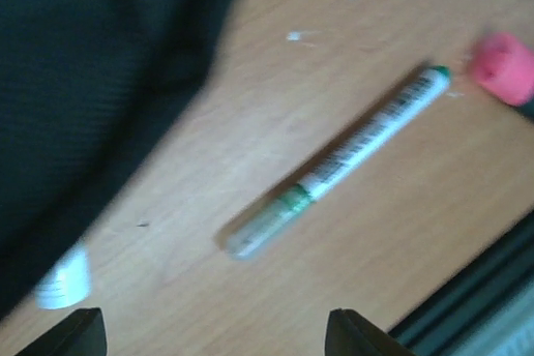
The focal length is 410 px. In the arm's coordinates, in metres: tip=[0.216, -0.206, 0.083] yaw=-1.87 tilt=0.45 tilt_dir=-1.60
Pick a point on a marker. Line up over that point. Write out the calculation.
Marker: pixel (255, 234)
Where the gripper would land: (137, 222)
Error right in the image ≈ 0.050 m
Error up in the image ≈ -0.012 m
Image right, in the arm's axes = (cos(yaw), sin(yaw)) = (cos(-1.87), sin(-1.87)) = (-0.295, -0.956)
Image up, in the arm's axes = (-sin(yaw), cos(yaw)) = (0.956, -0.295)
Move = error right × image right + error up × image up = 0.050 × (-0.295, -0.956) + (-0.012) × (0.956, -0.295) = (-0.026, -0.044) m
Target = tip + move = (0.216, -0.206) + (-0.026, -0.044) = (0.190, -0.250) m
Distance to move = √((-0.026)² + (-0.044)²) = 0.051 m
Lined up already (within 0.02 m)? 0.051 ≥ 0.02, so no
